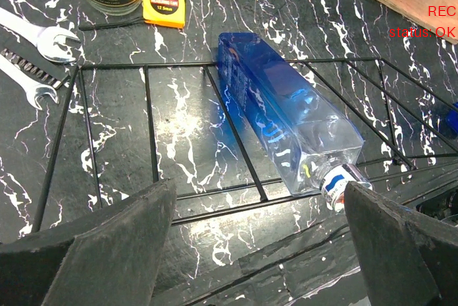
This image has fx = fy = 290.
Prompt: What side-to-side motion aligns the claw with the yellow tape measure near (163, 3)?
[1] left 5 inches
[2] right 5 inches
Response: 1

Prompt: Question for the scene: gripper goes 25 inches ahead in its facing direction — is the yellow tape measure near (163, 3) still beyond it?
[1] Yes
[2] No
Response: 2

